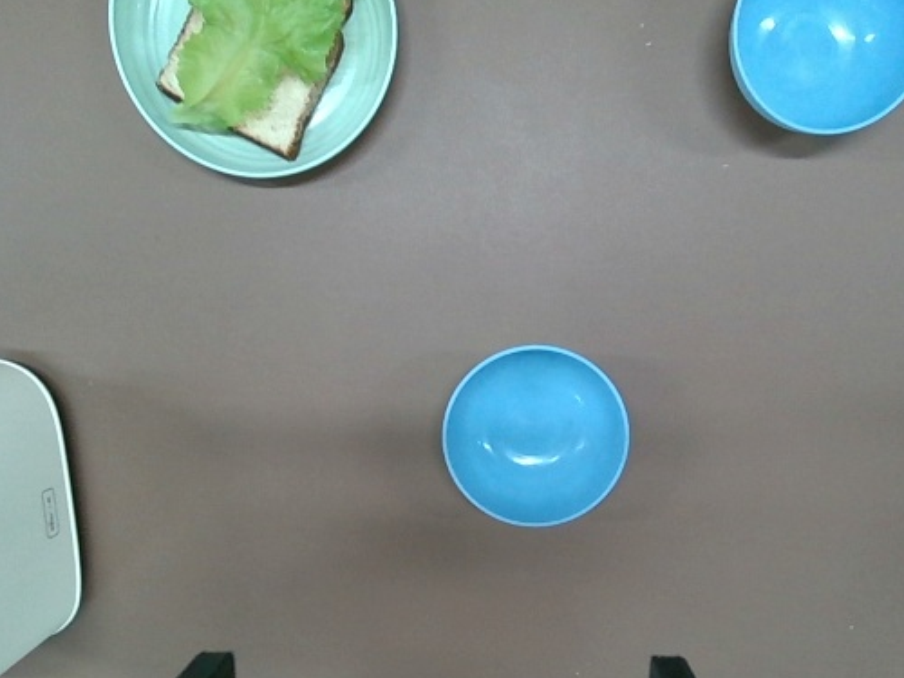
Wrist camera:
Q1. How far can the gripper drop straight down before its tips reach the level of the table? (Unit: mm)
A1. 397 mm

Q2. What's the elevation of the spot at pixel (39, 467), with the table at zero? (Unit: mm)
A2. 46 mm

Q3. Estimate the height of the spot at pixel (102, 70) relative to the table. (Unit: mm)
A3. 0 mm

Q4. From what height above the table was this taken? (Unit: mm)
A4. 547 mm

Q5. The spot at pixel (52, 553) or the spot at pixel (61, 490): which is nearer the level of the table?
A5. the spot at pixel (61, 490)

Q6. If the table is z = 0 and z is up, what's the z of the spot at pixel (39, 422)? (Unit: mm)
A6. 33 mm

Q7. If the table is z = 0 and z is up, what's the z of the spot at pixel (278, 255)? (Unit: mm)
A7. 0 mm

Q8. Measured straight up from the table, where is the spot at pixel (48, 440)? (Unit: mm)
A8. 27 mm

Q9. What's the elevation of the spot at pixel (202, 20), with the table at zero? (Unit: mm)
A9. 26 mm

